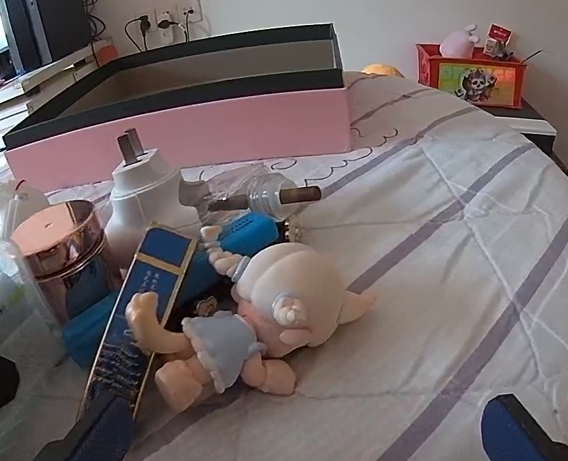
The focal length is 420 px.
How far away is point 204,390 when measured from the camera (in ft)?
0.41

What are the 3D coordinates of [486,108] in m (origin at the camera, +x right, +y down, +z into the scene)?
(0.627, -0.402, 1.174)

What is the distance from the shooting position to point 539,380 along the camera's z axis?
4.77 inches

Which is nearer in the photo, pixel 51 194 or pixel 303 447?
pixel 303 447

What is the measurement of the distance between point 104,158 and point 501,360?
292mm

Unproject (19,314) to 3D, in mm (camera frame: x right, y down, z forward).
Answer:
(-100, 28, 133)

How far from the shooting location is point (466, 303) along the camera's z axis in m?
0.16

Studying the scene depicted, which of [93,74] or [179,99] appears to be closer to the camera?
[179,99]

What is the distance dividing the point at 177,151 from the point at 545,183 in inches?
9.79

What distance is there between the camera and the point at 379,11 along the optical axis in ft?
4.15

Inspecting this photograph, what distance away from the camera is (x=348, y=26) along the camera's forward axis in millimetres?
1310

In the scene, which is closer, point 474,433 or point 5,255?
point 474,433

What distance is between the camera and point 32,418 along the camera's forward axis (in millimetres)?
134

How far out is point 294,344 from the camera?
0.14 metres

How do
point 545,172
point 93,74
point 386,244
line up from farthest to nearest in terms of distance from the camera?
point 93,74 > point 545,172 > point 386,244

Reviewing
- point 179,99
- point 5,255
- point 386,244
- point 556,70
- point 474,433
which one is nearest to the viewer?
point 474,433

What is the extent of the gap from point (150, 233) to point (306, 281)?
0.204ft

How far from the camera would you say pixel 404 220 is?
0.21 meters

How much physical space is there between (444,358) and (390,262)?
56 mm

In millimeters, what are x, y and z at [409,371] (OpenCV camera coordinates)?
(44, 48, 135)

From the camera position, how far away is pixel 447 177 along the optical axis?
23.8 cm

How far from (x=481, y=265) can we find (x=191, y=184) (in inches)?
5.74

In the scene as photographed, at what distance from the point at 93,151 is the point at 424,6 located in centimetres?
132.5
